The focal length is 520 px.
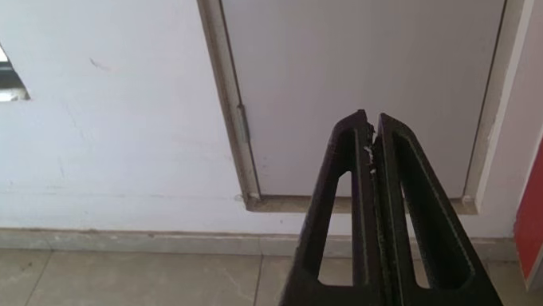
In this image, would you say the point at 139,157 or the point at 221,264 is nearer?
the point at 139,157

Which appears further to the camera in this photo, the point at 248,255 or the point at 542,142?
the point at 248,255

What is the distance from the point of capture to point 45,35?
1.018 meters

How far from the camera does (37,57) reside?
1.060 meters

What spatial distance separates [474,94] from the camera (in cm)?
100.7

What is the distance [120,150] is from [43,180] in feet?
0.849

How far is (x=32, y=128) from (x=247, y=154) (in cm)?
47.5

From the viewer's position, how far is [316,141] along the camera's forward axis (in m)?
1.156

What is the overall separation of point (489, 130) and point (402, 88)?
22.0 cm

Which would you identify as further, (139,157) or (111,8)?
(139,157)

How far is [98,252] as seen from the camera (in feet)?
4.956

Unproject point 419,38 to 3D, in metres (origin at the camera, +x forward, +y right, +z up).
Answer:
(0.935, 0.276, 0.212)

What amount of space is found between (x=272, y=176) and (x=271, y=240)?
0.214 m

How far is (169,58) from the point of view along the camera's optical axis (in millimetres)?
1015

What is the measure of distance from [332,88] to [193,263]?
675mm

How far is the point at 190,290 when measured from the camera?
54.66 inches

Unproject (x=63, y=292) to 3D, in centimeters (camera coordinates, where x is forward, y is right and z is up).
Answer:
(143.8, -54.3, -36.8)

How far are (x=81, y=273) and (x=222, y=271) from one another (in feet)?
1.275

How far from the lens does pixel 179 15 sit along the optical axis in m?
0.943

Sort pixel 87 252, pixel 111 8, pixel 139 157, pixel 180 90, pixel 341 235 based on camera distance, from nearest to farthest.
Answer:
1. pixel 111 8
2. pixel 180 90
3. pixel 139 157
4. pixel 341 235
5. pixel 87 252

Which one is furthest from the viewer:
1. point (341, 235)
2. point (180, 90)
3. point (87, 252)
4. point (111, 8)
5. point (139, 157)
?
point (87, 252)

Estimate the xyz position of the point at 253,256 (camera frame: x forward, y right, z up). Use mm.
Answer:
(1431, -45, -280)

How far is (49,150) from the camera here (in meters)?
1.259
